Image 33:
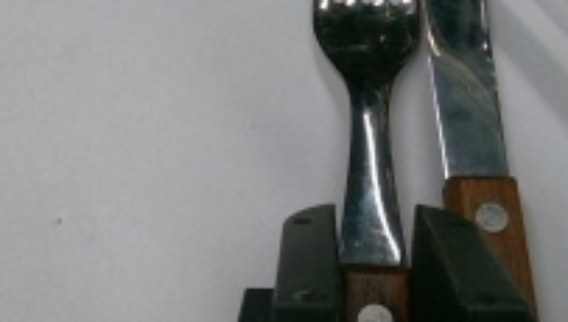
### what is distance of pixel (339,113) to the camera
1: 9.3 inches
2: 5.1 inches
2: 5.1 inches

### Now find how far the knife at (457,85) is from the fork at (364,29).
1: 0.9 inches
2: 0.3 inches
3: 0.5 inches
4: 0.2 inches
1: 0.9 inches

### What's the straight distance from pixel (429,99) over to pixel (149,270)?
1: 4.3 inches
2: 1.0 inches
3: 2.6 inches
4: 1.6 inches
3: 2.6 inches

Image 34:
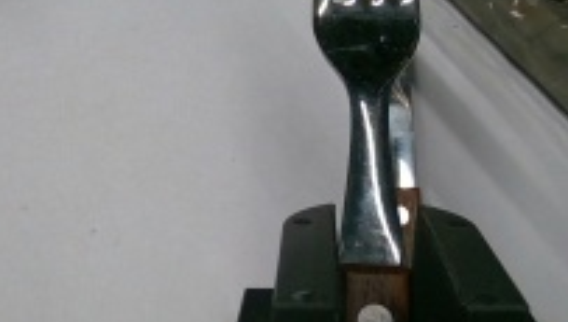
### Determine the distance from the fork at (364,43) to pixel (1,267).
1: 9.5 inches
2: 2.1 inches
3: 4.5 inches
3: 4.5 inches

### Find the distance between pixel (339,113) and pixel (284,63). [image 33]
0.7 inches

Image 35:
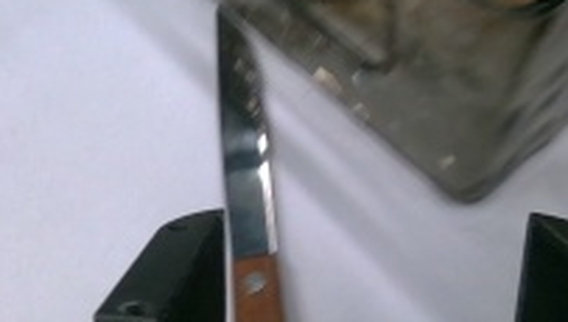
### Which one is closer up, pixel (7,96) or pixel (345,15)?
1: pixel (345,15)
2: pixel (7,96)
1: pixel (345,15)

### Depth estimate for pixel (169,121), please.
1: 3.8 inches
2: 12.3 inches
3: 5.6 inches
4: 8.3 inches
4: 8.3 inches

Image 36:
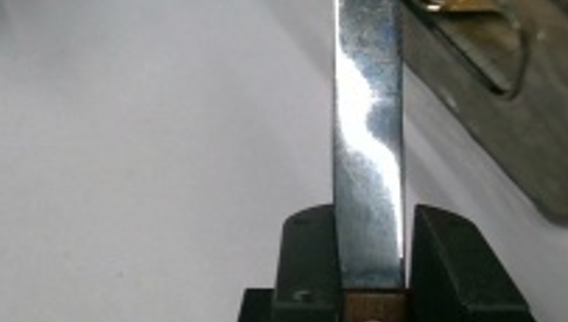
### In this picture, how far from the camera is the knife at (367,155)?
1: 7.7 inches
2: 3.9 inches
2: 3.9 inches

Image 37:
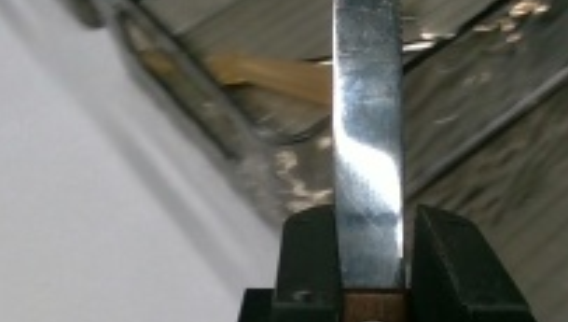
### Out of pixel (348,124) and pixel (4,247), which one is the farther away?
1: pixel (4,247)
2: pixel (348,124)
1: pixel (4,247)

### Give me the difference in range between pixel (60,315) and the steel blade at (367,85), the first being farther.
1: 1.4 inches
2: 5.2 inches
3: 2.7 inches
2: 5.2 inches

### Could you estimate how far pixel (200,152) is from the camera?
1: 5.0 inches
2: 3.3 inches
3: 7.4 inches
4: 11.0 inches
4: 11.0 inches

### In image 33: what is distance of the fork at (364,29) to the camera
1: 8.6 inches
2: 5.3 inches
2: 5.3 inches

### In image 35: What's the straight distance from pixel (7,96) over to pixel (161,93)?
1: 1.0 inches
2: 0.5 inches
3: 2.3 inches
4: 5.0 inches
3: 2.3 inches

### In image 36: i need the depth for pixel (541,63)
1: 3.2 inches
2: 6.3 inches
2: 6.3 inches

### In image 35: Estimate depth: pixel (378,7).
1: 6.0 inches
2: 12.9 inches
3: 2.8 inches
1: 6.0 inches

